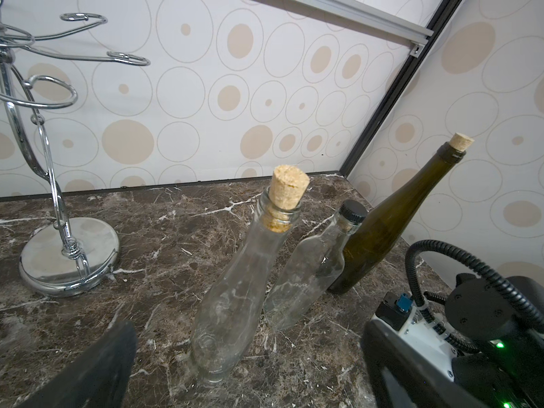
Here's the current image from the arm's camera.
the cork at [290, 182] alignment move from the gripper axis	Right: 0.024 meters, then up: 0.039 meters
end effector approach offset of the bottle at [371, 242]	0.264 meters
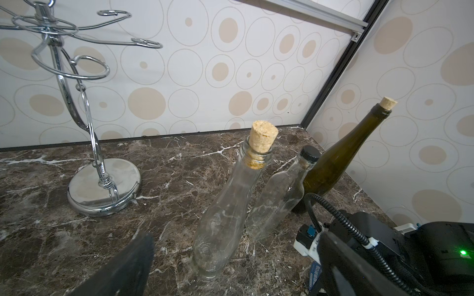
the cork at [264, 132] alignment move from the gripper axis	Right: 0.023 meters, then up: 0.038 meters
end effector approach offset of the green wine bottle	0.267 meters
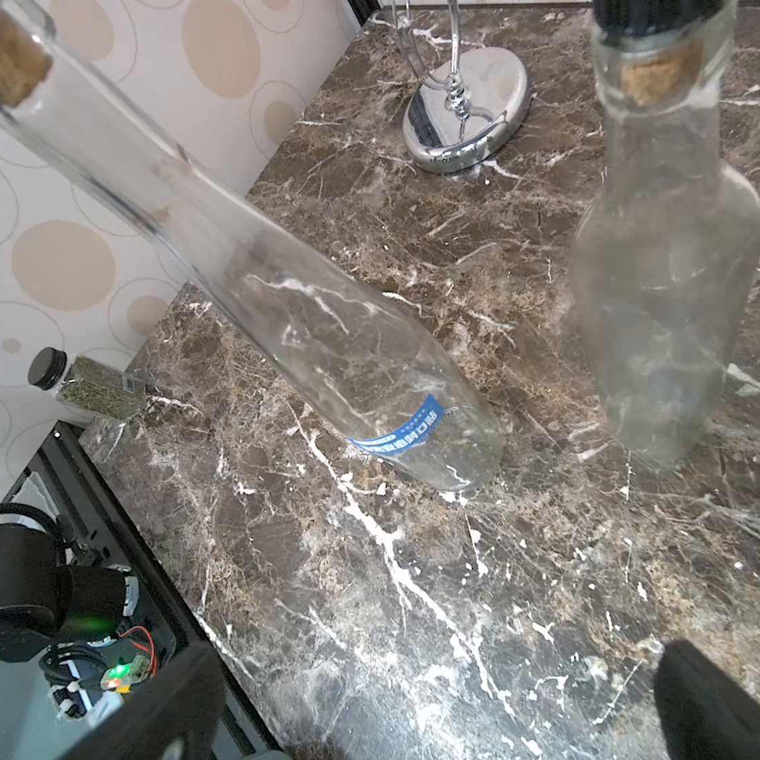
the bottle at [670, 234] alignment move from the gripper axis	Right: 0.069 meters, then up: 0.069 meters
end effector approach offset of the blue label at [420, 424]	0.153 meters
